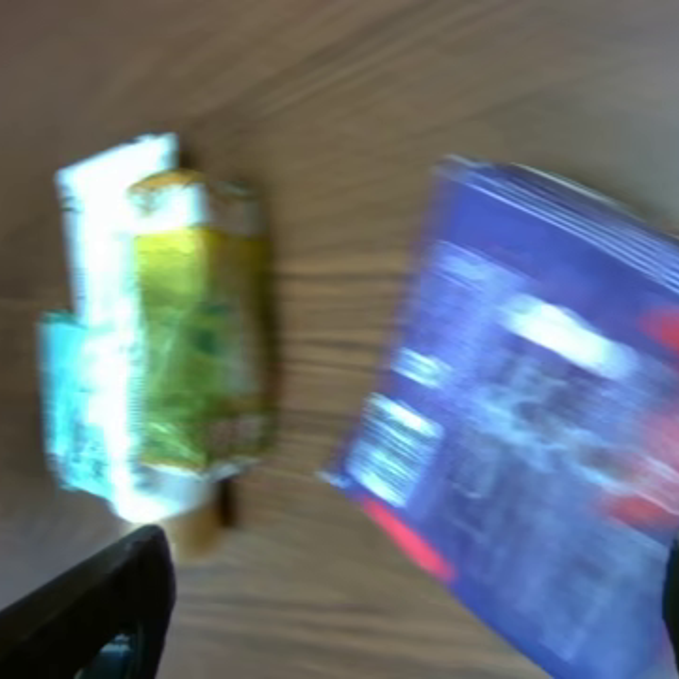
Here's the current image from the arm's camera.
Before grasping the purple packet, does the gripper need to go left? (Y/N)
Answer: N
Robot, how far forward along the gripper's axis is the purple packet from your fingertips? Answer in m. Just the number.
Answer: 0.06
